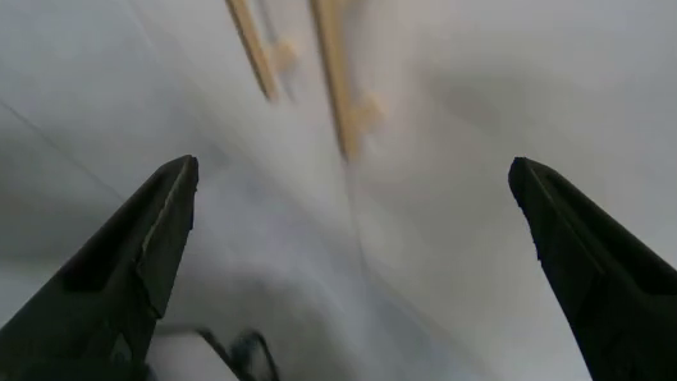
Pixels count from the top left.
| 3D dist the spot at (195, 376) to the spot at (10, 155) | 0.409 meters |
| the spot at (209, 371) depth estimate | 0.633 meters |
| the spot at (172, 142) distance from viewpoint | 0.709 meters |
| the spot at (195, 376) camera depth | 0.632 meters |
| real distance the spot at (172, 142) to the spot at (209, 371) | 0.378 meters |
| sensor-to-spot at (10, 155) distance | 0.543 meters |
